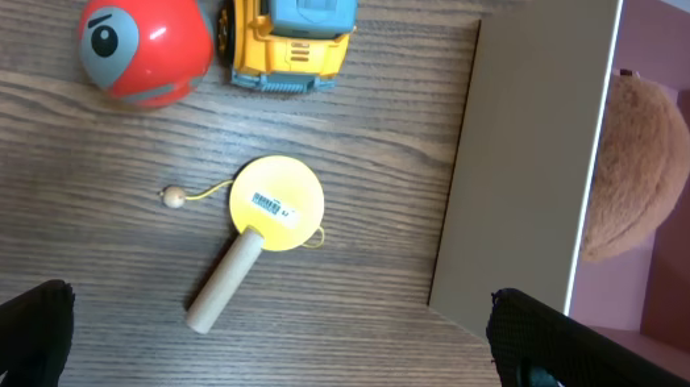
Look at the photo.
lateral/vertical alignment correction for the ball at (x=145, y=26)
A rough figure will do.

5 cm to the left and 4 cm up

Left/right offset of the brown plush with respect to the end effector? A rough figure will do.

17 cm to the right

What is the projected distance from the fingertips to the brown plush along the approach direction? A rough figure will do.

~11 cm

